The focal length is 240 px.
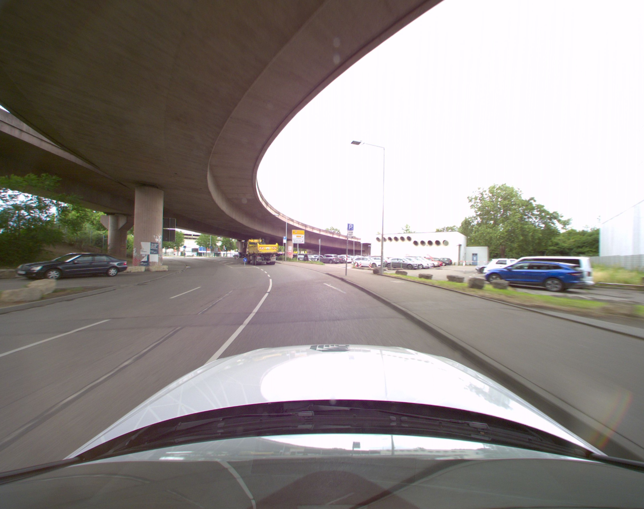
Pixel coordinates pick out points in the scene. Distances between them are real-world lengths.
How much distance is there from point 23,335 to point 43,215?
1917cm

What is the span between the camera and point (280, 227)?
50.5 m

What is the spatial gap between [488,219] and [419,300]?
192ft

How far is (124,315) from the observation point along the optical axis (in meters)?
6.46

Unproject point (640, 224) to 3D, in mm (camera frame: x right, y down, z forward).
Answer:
(35236, -3199, 27059)

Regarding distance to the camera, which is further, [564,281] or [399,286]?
[564,281]

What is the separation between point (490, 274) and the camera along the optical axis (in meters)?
15.5

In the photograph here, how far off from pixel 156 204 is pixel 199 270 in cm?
676

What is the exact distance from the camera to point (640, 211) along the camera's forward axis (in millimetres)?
27064

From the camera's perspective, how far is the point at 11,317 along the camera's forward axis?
656cm

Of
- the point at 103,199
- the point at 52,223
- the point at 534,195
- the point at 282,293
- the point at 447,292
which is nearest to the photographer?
the point at 447,292

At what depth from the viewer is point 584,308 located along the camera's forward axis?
20.0 feet

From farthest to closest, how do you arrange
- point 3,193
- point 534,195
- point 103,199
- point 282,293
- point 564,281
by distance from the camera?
1. point 534,195
2. point 103,199
3. point 3,193
4. point 564,281
5. point 282,293

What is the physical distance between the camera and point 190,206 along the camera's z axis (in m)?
27.9

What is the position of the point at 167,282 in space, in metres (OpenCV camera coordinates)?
(-9.26, 1.71, 13.99)

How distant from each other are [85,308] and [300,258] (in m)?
31.5

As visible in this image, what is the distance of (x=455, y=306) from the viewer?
620 cm

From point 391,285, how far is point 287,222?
32.3 meters

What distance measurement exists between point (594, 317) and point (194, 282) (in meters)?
16.0

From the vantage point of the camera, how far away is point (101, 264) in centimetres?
1446

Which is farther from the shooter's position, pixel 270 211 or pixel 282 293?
pixel 270 211

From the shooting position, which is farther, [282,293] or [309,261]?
[309,261]

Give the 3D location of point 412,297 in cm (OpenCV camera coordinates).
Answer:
(265, 135, 743)
